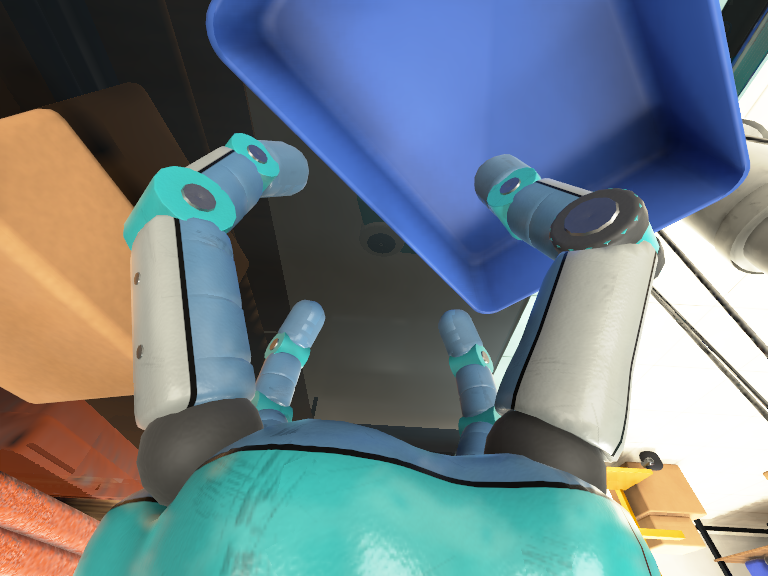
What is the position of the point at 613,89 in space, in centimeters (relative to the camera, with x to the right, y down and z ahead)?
(12.0, -10.4, 16.9)

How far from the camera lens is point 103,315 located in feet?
0.635

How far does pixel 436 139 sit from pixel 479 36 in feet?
0.164

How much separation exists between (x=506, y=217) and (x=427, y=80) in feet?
0.408

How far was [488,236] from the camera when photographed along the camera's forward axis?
230 mm

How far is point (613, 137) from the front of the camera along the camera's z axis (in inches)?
7.24

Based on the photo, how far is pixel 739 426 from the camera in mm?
2133

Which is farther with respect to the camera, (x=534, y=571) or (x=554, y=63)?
(x=554, y=63)

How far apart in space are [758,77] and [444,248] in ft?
4.303

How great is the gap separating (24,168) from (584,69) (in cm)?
28.8

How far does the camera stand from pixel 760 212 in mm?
405

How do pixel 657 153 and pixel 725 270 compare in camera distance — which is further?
pixel 725 270

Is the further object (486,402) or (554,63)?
(554,63)

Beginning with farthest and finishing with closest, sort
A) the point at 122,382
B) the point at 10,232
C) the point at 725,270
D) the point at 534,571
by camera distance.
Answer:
the point at 725,270 → the point at 122,382 → the point at 10,232 → the point at 534,571

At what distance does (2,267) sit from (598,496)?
0.253 metres

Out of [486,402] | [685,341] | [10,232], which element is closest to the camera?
[486,402]

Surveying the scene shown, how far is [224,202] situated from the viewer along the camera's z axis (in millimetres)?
65

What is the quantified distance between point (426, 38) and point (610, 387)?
17.7 cm

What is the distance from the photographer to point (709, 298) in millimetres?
1414

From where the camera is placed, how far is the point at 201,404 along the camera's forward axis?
4.4 centimetres

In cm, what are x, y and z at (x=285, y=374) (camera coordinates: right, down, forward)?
(-3.8, 3.3, 12.4)

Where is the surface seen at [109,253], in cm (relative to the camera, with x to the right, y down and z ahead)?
(-17.1, -2.1, 20.1)

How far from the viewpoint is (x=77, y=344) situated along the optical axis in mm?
204
